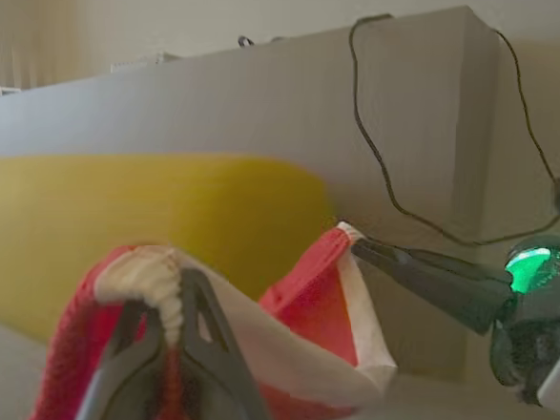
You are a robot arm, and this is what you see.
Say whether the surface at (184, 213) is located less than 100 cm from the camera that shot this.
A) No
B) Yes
B
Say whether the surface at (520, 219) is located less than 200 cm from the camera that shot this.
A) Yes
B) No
A
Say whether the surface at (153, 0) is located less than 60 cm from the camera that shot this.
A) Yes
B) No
B
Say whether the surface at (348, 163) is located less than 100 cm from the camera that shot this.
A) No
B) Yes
B
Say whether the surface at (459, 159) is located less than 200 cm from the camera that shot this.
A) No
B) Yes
B
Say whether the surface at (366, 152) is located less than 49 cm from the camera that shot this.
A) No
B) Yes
A
